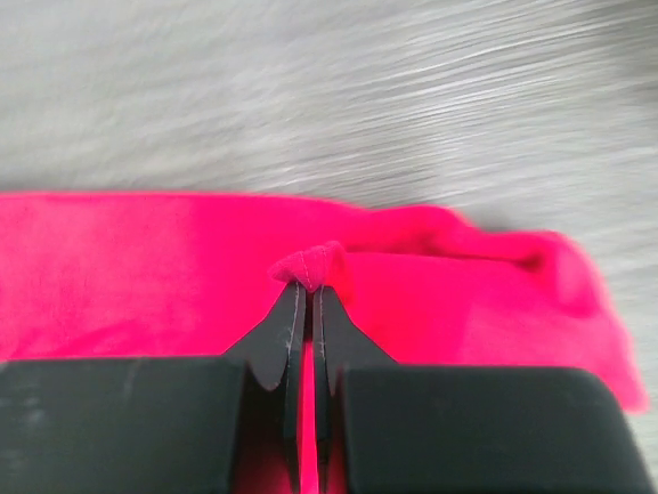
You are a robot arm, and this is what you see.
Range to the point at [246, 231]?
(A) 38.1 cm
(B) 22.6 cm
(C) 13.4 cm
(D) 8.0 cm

(B) 22.6 cm

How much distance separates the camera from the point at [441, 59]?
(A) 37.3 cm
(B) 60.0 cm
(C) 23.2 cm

(C) 23.2 cm

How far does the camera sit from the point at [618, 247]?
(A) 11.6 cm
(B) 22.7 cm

(B) 22.7 cm

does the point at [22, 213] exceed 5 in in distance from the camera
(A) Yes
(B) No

(A) Yes

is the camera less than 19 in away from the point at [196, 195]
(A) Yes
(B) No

(A) Yes

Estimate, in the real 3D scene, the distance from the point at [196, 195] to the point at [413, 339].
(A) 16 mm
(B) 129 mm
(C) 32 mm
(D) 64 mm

(B) 129 mm

